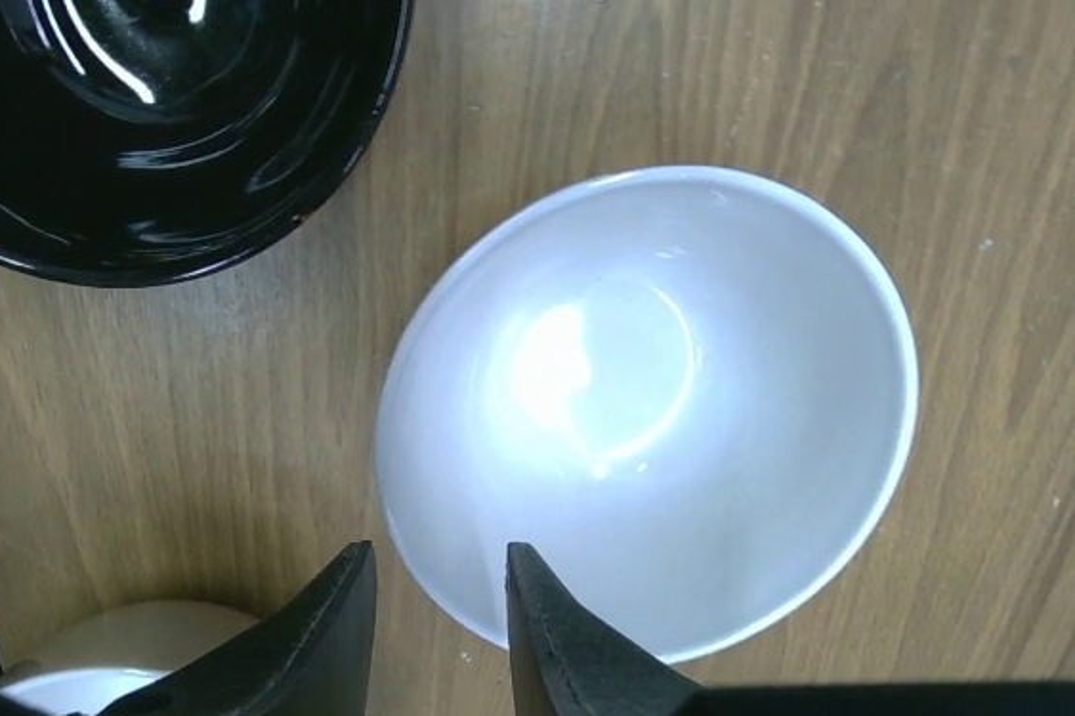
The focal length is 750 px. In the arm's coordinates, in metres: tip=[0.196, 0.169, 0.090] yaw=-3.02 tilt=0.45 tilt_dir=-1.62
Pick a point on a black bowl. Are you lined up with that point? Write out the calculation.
Black bowl: at (140, 113)
Going straight down, the gripper lands at: (432, 489)
Gap right in the picture ≈ -0.062 m
Gap up in the picture ≈ 0.083 m
Picture right, in the arm's axes = (cos(yaw), sin(yaw)) = (cos(-3.02), sin(-3.02)) = (-0.993, -0.121)
Picture up, in the arm's axes = (-sin(yaw), cos(yaw)) = (0.121, -0.993)
Move = gap right × picture right + gap up × picture up = -0.062 × (-0.993, -0.121) + 0.083 × (0.121, -0.993) = (0.072, -0.075) m
Target = tip + move = (0.196, 0.169) + (0.072, -0.075) = (0.268, 0.094) m
Length of the move = √(0.072² + (-0.075)²) = 0.104 m
Lined up (within 0.02 m)? 0.104 ≥ 0.02, so no
